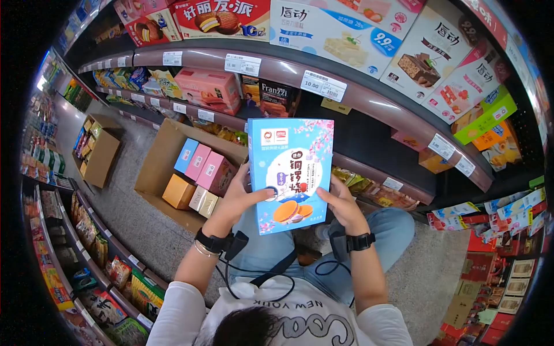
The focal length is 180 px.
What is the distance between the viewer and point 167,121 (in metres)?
0.548

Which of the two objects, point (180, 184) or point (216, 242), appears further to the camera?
point (180, 184)

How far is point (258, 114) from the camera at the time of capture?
0.604 metres

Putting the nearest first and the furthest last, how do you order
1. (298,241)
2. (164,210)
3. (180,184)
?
1. (164,210)
2. (180,184)
3. (298,241)

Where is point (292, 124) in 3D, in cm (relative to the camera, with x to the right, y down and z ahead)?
(0.5, -8.4, 30.1)

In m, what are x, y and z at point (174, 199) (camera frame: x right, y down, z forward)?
(-0.486, 0.113, 0.638)

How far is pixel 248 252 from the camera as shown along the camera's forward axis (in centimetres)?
45.6

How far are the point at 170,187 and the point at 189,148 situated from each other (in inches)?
7.79

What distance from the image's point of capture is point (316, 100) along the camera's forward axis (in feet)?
2.032

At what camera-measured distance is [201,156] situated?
2.337 ft

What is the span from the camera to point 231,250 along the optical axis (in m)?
0.338

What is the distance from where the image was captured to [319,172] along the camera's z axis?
35.0cm

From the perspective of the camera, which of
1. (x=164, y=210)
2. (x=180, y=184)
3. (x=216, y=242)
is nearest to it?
(x=216, y=242)

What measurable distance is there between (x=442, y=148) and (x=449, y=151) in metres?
0.026

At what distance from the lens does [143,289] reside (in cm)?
55.5

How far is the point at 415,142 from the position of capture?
1.914ft

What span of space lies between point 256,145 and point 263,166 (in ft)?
0.127

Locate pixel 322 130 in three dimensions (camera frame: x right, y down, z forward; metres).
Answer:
(0.061, -0.079, 0.322)

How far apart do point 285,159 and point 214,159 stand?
0.506m

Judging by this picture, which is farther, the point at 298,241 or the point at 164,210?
the point at 298,241

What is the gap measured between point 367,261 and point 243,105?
607mm

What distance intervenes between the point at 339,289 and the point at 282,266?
18.8cm
